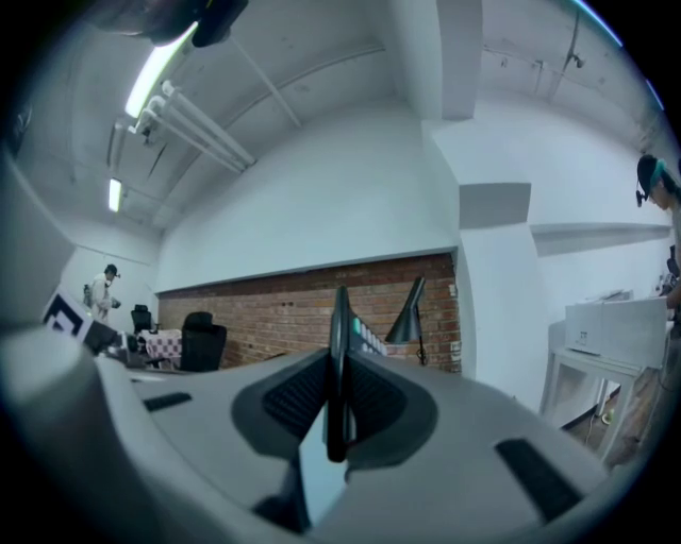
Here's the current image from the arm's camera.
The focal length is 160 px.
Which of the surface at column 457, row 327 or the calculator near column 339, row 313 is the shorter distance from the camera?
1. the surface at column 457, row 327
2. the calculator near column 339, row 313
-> 2
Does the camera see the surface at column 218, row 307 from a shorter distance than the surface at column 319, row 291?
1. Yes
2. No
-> 2
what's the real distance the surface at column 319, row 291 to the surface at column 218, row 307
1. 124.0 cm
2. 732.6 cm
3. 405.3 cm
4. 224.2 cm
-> 1
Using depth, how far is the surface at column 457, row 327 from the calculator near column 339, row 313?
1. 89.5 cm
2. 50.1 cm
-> 1
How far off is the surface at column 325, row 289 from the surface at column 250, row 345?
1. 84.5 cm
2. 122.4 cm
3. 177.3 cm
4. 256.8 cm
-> 1
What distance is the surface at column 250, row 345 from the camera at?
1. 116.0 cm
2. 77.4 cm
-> 1
